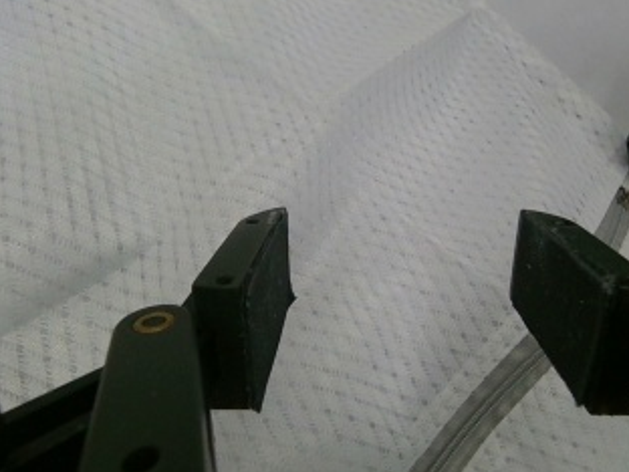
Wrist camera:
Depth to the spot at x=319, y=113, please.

0.183 m

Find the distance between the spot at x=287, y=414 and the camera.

0.135 m

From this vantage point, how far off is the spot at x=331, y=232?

0.163 m

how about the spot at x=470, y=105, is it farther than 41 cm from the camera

no

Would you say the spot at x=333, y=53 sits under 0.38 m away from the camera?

yes

